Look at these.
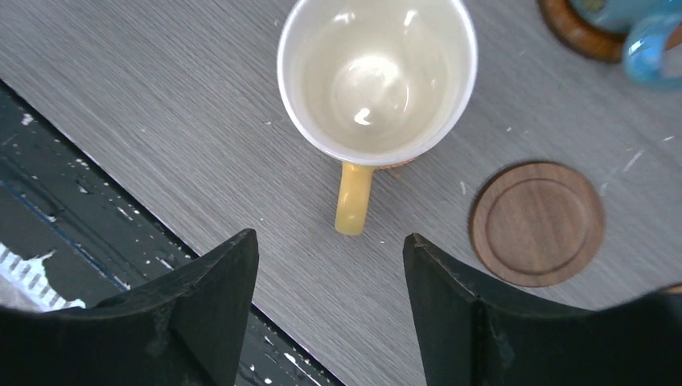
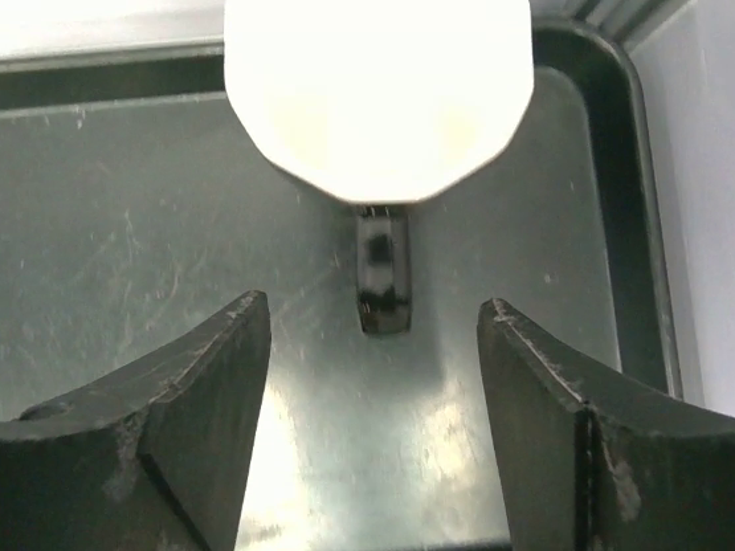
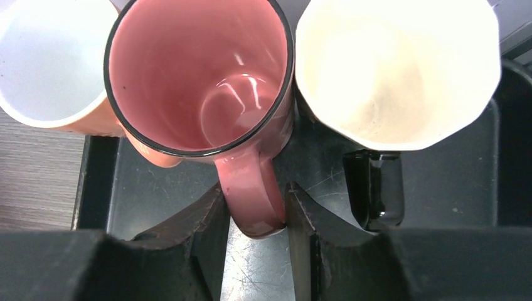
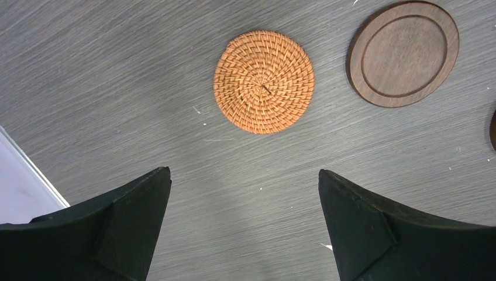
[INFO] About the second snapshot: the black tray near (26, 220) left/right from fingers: 15.7 cm to the left
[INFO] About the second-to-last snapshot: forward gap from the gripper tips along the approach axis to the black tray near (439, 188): 3.1 cm
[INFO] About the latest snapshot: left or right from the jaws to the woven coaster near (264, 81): right
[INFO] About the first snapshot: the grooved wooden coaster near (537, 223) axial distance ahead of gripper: 5.8 cm
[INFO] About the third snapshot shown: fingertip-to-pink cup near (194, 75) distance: 7.7 cm
